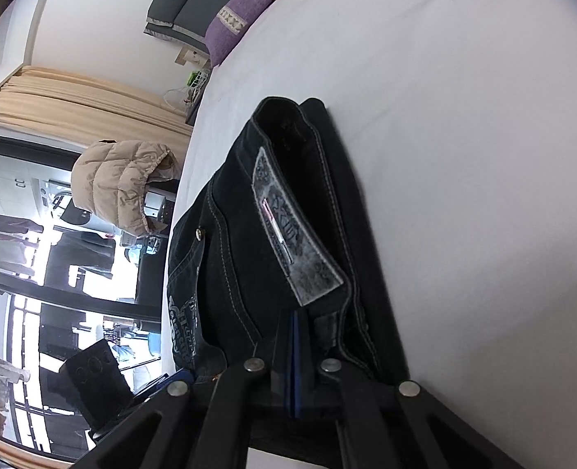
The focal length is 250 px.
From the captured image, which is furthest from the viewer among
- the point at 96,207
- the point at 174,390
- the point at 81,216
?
the point at 81,216

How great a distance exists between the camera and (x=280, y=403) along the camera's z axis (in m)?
0.063

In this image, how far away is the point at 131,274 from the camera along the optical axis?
2.450 m

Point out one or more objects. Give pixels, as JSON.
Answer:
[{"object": "purple cushion", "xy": [235, 19]}]

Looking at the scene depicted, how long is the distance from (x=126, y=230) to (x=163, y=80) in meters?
1.452

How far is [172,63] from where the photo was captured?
5.329ft

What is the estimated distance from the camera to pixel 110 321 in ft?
6.816

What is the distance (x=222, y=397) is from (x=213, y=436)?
15 millimetres

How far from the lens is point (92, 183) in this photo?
1.097 metres

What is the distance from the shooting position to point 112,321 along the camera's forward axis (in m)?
2.086

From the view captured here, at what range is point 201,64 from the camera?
5.651 feet

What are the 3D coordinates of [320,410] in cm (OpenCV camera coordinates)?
(0.9, 5.1, 6.1)

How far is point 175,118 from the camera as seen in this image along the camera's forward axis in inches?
69.44

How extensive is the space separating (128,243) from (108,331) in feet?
4.093

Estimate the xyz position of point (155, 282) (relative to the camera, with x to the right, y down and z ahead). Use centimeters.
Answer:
(-84.4, 29.3, 143.2)

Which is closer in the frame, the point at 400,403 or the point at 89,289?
the point at 400,403

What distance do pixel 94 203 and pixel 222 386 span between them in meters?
1.533

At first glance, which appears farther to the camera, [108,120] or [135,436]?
[108,120]
